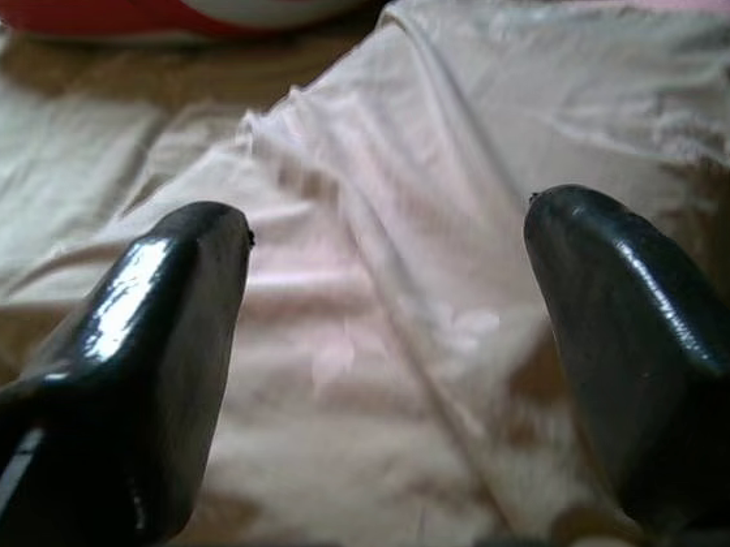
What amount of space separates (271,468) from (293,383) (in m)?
0.038

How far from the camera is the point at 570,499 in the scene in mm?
181

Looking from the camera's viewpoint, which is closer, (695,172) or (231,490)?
(231,490)

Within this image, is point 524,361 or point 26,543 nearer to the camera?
point 26,543

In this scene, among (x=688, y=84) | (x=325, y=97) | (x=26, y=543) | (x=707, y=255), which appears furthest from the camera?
(x=325, y=97)

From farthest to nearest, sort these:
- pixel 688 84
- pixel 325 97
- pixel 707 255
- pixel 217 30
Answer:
pixel 217 30, pixel 325 97, pixel 688 84, pixel 707 255

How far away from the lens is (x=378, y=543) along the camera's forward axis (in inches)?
7.60

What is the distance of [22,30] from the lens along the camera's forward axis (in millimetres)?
718

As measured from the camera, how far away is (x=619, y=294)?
0.218 feet

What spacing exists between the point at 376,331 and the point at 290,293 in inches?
2.14

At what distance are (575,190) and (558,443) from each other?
0.136m

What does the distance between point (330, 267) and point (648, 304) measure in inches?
9.17

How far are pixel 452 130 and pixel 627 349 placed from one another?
32.0 cm

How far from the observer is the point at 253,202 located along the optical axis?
342 mm

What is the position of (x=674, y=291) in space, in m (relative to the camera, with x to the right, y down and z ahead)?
(0.037, 0.002, 0.061)

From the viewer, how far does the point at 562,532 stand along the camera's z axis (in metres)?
0.174

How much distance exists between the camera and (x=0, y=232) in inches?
19.81

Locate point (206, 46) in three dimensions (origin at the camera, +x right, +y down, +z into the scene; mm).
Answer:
(-208, -299, 697)

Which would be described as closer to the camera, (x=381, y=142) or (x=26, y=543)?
(x=26, y=543)

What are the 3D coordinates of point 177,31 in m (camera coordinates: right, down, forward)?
(-0.235, -0.304, 0.668)

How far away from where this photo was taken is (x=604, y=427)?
7.4 cm

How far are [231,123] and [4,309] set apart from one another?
346 millimetres

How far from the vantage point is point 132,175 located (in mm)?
548
